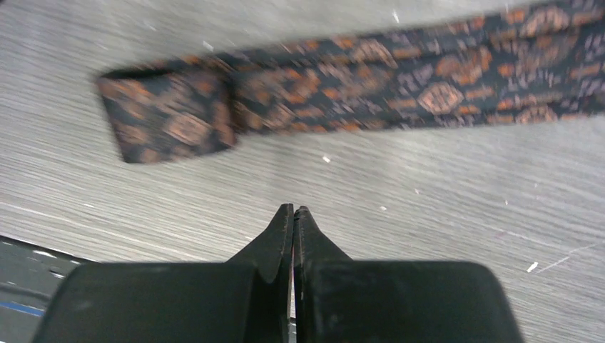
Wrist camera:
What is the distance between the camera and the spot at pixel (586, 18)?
15.5 cm
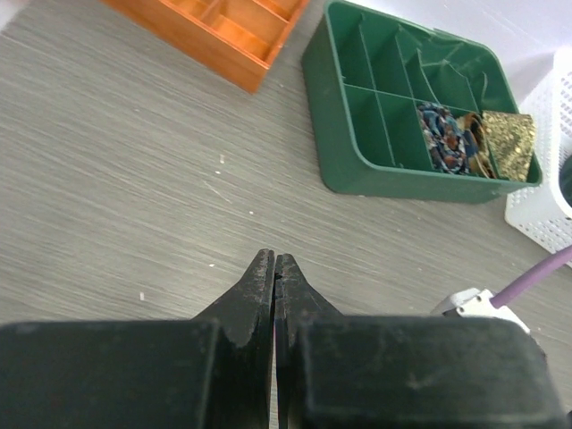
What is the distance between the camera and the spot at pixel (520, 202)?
55.2 cm
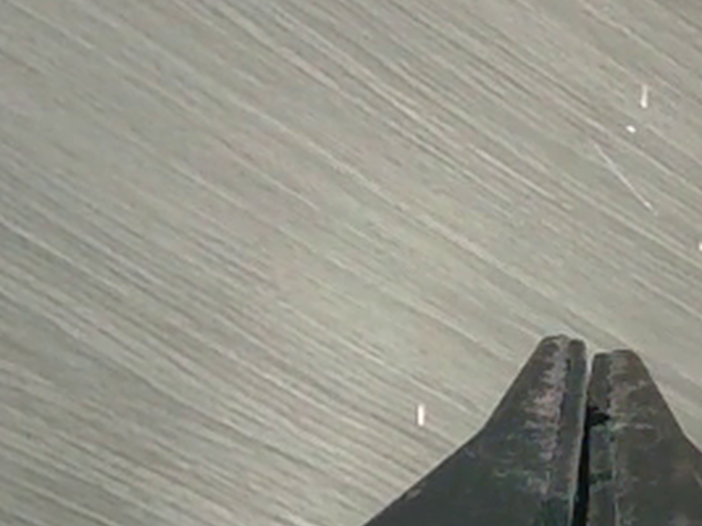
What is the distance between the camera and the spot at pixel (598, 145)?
43.9 cm
